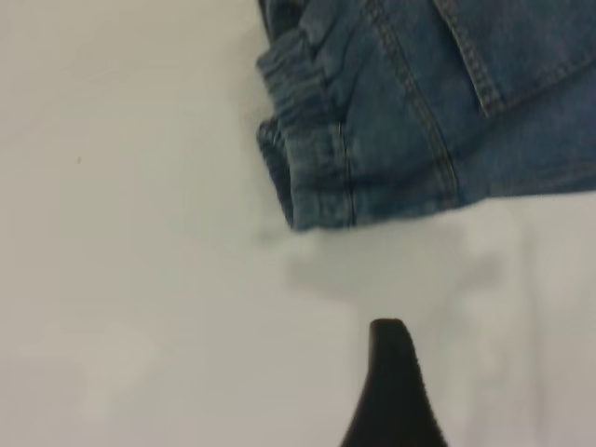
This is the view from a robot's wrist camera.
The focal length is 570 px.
The distance between the lens and the point at (361, 315) is 0.409 meters.
The picture puts the point at (241, 74) at a depth of 0.419 meters.
The distance of the point at (241, 74) from the point at (370, 394) is about 0.358 meters.
Seen from the camera, the point at (370, 394) lies at a depth of 0.096 meters.
